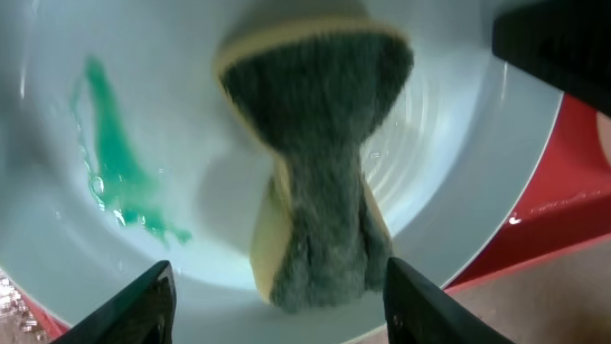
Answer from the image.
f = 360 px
(1) Would lifting the plate seen at x=53, y=15 straight up in the picture leave it on the left side of the image?
Solution: Yes.
(2) To move the plate seen at x=53, y=15 farther from the middle of the picture, which way would it have to go, left or right?
Solution: Left.
